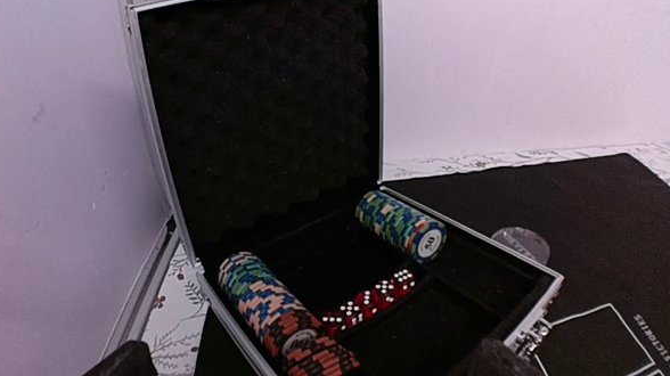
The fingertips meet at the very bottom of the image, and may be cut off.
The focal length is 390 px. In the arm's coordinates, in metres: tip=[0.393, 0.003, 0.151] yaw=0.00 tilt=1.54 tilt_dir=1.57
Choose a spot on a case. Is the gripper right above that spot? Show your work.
Case: pixel (260, 75)
Where the gripper would land: below the image
Error right in the image ≈ -0.036 m
Error up in the image ≈ 0.222 m
Image right, in the arm's axes = (cos(yaw), sin(yaw)) = (cos(0.00), sin(0.00)) = (1.000, 0.000)
Image up, in the arm's axes = (-sin(yaw), cos(yaw)) = (0.000, 1.000)
Move = error right * image right + error up * image up = -0.036 * (1.000, 0.000) + 0.222 * (0.000, 1.000) = (-0.036, 0.222) m
Target = tip + move = (0.393, 0.003) + (-0.036, 0.222) = (0.357, 0.225) m
Distance to move = sqrt((-0.036)^2 + 0.222^2) = 0.225 m
Lined up (within 0.02 m)? 0.225 >= 0.02, so no
